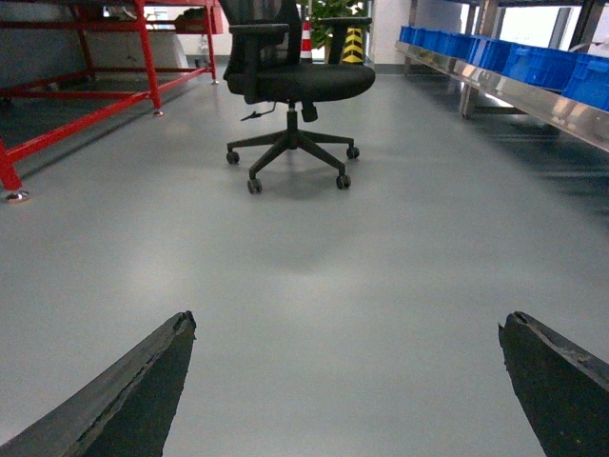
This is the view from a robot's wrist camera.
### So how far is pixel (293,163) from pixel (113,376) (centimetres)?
185.6

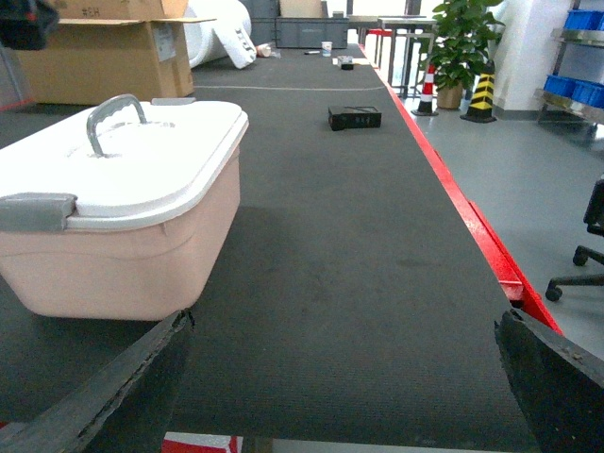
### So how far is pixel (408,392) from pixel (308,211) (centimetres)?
34.4

